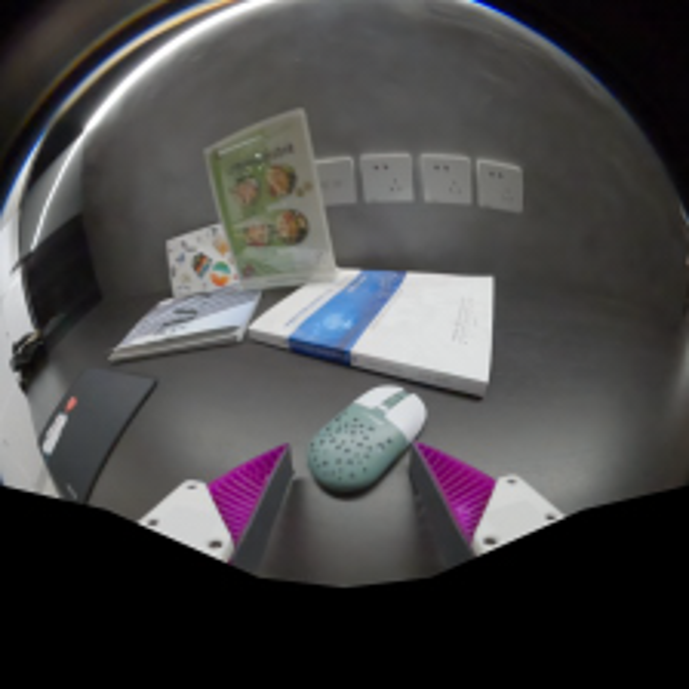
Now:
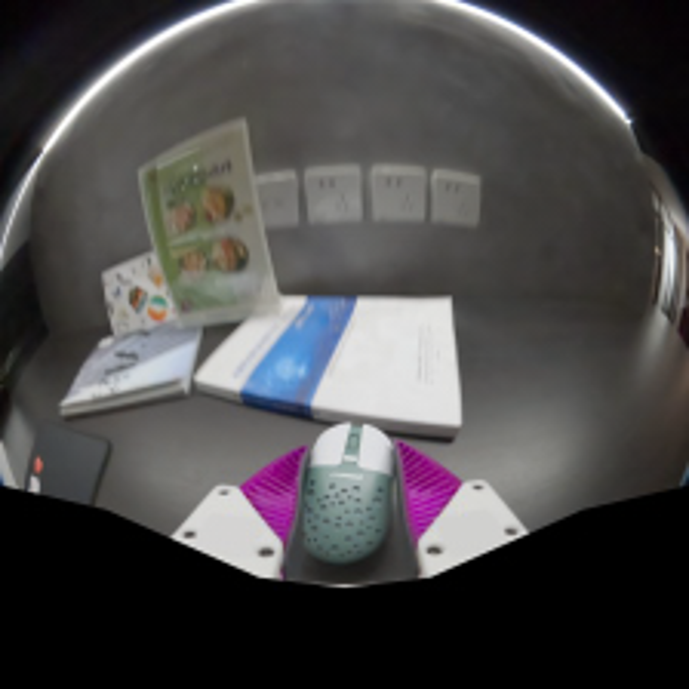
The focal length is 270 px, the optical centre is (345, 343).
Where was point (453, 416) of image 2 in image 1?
[482, 374]
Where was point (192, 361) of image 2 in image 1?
[248, 315]
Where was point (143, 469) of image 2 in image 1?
[184, 400]
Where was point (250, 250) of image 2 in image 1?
[310, 222]
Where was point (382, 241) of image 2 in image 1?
[433, 222]
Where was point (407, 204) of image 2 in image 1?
[455, 188]
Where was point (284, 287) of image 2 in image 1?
[341, 260]
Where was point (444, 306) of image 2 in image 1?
[486, 283]
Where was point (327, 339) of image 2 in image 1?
[374, 302]
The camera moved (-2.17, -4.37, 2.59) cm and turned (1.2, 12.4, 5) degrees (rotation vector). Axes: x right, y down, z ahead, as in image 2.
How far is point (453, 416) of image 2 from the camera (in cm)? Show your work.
Match in image 1: (482, 374)
Lens distortion: too large to triangulate
Estimated depth: about 22.9 cm
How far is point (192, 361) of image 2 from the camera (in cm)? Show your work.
Match in image 1: (248, 315)
Lens distortion: too large to triangulate
Estimated depth: about 33.9 cm
